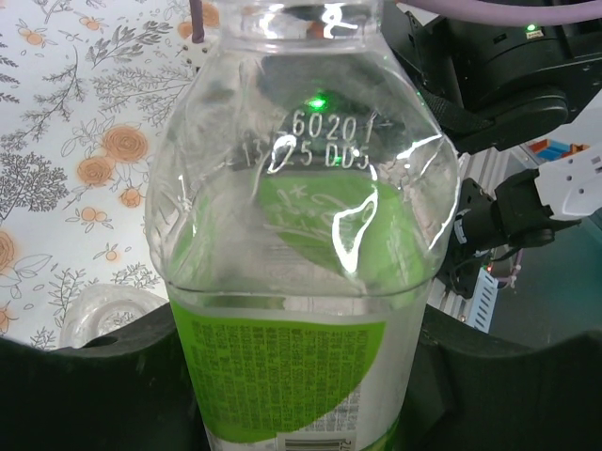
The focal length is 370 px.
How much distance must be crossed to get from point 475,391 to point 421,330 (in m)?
0.031

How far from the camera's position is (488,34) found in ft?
0.612

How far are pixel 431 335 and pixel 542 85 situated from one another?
0.162 m

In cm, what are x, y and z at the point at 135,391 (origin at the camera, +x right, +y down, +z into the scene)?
(-2.7, 2.7, 6.1)

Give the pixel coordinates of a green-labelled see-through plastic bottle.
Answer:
(301, 236)

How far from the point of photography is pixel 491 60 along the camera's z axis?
184mm

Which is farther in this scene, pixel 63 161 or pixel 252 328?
pixel 63 161

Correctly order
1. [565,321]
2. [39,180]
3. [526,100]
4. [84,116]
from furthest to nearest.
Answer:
[565,321], [84,116], [39,180], [526,100]

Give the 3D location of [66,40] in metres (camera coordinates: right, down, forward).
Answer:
(-0.230, -0.185, 0.363)

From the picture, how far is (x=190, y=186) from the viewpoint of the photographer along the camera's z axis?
62 millimetres

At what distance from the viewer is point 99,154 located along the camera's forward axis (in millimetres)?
343

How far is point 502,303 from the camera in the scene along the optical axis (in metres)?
0.546

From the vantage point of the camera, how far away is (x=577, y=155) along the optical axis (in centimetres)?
38.5

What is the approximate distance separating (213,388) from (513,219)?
1.548 feet

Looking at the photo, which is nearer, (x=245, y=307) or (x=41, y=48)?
(x=245, y=307)

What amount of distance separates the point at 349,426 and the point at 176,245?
0.048 metres

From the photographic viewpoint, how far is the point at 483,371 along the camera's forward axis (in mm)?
47

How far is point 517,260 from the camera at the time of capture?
58.5 centimetres
